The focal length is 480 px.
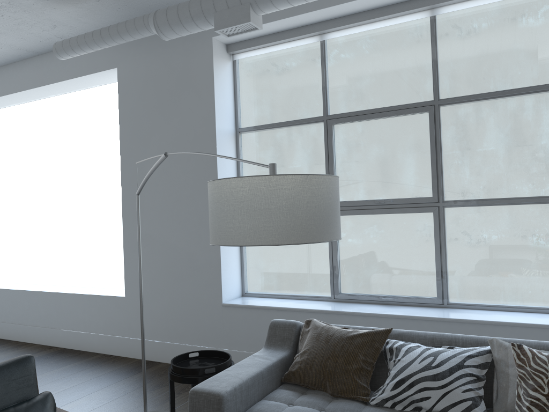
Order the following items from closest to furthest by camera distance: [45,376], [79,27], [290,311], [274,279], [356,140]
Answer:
[290,311]
[45,376]
[79,27]
[274,279]
[356,140]

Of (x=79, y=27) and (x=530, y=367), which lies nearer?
(x=530, y=367)

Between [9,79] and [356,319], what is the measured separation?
4.82 m

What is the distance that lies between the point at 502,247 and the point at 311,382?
1862 centimetres

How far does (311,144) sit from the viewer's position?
16.9 m

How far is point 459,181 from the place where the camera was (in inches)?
746

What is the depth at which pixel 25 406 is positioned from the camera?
2.15 metres

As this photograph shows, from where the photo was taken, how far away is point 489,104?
1887 cm

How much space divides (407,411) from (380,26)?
2866 mm

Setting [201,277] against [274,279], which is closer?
[201,277]

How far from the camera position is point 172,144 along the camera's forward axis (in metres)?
4.41

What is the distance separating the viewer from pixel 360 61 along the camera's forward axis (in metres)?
18.7

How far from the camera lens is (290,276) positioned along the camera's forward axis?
16.1 meters

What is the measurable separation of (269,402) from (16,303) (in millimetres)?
4321

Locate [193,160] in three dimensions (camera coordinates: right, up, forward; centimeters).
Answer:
(-73, 41, 430)

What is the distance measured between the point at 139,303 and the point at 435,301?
2740 millimetres

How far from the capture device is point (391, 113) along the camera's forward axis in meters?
3.77

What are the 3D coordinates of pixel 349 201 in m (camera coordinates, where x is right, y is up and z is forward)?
(0.62, 0.03, 3.94)

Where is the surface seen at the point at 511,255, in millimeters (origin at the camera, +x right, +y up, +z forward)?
(9402, -1970, 18885)

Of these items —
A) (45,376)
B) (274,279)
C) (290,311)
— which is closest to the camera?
(290,311)

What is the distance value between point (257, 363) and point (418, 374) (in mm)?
859

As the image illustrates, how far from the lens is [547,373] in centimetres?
197
